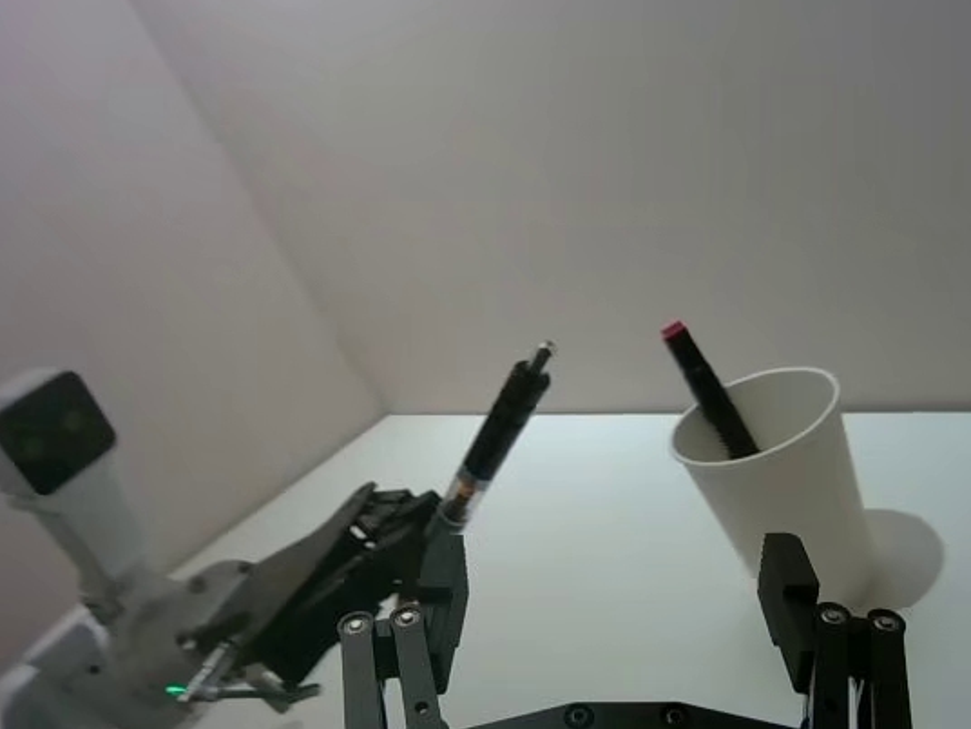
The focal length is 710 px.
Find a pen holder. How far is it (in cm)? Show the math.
Position in the image: (796, 486)
Opposite edges: (710, 507), (854, 478)
Apparent size = sqrt((854 - 710)^2 + (507 - 478)^2) = 147 px
Real size: about 7.0 cm
Depth = focal length * real size / apparent size = 710 * 7.0 / 147 = 33.8 cm
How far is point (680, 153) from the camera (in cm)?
50.4
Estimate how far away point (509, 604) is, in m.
0.513
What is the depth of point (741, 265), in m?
0.526
